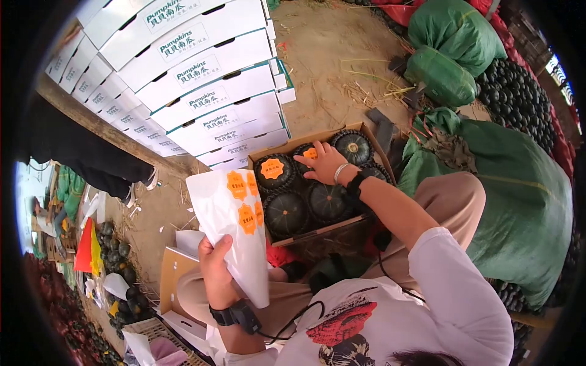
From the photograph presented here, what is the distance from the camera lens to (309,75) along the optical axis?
89.4 cm

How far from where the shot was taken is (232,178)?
0.332 metres

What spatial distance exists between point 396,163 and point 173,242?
109.8 cm

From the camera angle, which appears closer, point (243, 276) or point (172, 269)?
point (243, 276)

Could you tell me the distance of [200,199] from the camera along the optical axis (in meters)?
0.269

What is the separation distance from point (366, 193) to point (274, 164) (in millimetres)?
256

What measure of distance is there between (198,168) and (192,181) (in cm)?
63.5

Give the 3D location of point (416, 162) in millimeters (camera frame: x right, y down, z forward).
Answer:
(480, -117, 676)

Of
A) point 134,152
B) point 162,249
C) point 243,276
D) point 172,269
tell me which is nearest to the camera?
point 243,276

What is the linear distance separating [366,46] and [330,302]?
146.5cm

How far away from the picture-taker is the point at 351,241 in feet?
2.156

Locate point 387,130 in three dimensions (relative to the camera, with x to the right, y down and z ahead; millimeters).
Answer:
(382, -269, 750)

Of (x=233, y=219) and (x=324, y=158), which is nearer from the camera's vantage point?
(x=233, y=219)

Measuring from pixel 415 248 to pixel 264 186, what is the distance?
0.389m

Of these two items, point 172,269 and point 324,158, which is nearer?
point 324,158

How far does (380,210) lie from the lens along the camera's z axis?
335 millimetres

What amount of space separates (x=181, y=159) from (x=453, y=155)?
1378 millimetres

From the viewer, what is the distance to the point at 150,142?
2.144 ft

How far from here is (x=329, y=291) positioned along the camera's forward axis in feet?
1.204

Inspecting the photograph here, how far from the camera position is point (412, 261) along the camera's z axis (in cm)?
24.4

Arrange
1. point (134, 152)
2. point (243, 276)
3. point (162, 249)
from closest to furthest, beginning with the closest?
point (243, 276) → point (134, 152) → point (162, 249)

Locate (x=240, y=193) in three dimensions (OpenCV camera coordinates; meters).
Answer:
(-0.118, 0.005, 0.340)

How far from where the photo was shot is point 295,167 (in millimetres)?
507
